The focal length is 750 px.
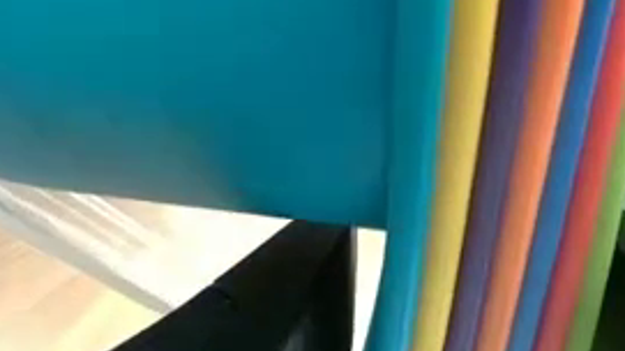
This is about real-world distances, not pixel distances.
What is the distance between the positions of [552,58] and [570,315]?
0.029 meters

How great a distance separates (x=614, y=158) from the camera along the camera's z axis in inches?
2.94

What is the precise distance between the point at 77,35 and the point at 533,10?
4.6cm

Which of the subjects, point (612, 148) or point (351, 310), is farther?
point (351, 310)

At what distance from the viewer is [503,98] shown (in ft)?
0.230

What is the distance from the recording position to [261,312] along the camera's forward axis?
0.233 feet

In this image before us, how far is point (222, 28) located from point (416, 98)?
0.020 m

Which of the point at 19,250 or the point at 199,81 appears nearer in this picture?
the point at 199,81

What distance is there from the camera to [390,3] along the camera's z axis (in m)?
0.068

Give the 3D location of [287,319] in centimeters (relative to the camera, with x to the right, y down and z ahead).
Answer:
(-0.2, 1.3, 7.0)

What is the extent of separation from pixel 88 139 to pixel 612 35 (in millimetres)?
58

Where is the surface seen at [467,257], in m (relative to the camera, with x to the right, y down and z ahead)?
(0.016, 0.008, 0.076)

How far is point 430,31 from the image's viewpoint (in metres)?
0.066

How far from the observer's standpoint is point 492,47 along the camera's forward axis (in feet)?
0.224

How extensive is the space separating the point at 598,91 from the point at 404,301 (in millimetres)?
29

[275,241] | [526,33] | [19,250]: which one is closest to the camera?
[526,33]

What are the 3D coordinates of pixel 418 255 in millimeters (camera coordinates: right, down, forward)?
(11, 8, 75)

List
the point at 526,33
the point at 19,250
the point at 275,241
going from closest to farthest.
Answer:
1. the point at 526,33
2. the point at 275,241
3. the point at 19,250

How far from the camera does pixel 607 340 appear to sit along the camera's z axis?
0.286 feet

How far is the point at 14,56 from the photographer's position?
0.269ft

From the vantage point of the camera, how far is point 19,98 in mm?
86

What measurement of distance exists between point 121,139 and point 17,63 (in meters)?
0.014
